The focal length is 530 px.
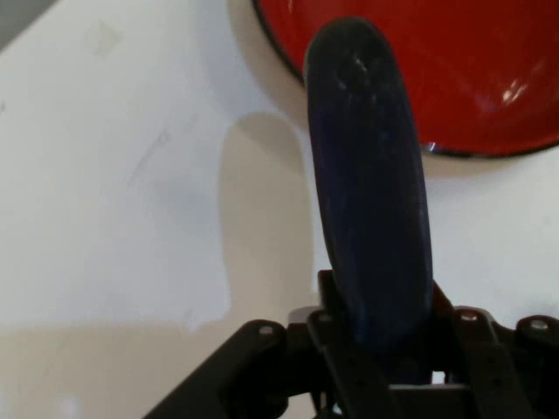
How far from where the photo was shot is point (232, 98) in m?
0.32

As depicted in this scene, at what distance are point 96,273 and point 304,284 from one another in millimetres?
110

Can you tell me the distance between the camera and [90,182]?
0.966 ft

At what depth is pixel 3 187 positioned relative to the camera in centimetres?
28.9

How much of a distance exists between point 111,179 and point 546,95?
0.865 feet

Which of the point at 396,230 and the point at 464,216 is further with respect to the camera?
the point at 464,216

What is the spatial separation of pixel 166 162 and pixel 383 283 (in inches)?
7.37

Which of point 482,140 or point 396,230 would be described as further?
point 482,140

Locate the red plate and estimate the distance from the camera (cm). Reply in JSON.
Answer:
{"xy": [489, 78], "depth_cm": 33.3}

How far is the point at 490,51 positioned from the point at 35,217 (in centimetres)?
28.9

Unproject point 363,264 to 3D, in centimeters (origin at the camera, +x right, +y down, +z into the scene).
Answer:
(2.3, 1.5, 14.7)

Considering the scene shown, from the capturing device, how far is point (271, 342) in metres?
0.13

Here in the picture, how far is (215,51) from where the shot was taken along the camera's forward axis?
0.33 metres

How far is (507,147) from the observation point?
28.3cm

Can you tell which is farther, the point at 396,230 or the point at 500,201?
the point at 500,201

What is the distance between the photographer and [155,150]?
303mm

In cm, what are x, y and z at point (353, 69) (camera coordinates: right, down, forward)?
(2.0, -3.9, 14.7)

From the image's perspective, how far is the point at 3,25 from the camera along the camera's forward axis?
316mm
